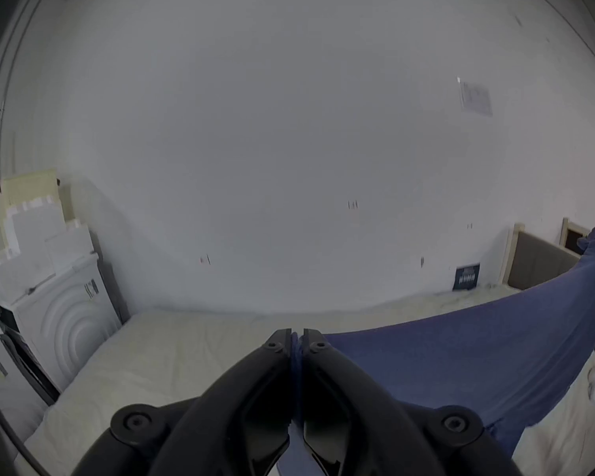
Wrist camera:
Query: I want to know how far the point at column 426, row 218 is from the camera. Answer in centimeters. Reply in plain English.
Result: The z-distance from the camera to the point at column 426, row 218 is 88 cm.
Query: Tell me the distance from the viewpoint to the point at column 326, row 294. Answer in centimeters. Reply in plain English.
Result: In this image, the depth of the point at column 326, row 294 is roughly 98 cm.
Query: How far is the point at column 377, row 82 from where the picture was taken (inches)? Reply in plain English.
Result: The camera is separated from the point at column 377, row 82 by 28 in.
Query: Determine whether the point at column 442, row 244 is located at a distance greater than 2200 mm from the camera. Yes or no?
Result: No
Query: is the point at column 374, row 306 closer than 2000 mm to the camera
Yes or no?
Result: Yes
